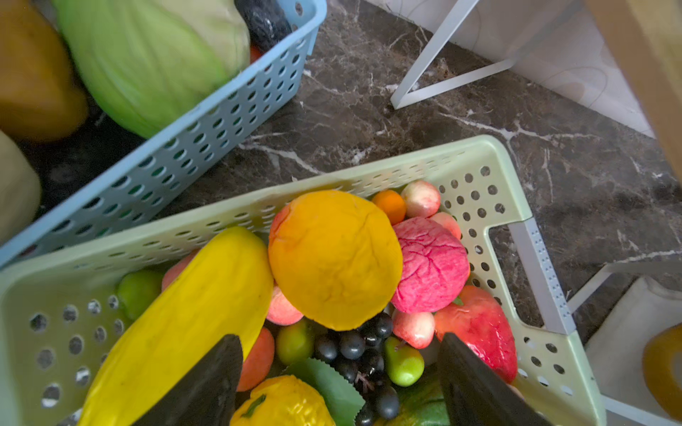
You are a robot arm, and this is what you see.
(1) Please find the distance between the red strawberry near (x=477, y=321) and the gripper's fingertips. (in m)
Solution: 0.145
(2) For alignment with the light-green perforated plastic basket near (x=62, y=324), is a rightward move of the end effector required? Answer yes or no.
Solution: No
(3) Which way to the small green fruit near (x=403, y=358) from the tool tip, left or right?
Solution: right
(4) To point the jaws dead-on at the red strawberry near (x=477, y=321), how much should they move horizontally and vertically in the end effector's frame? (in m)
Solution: right: 0.110 / down: 0.066
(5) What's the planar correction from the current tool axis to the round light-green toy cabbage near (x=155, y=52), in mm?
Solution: left: 83 / up: 101
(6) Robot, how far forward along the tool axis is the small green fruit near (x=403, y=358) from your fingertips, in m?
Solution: 0.057
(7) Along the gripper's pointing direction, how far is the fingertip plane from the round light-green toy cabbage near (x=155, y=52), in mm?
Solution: 69
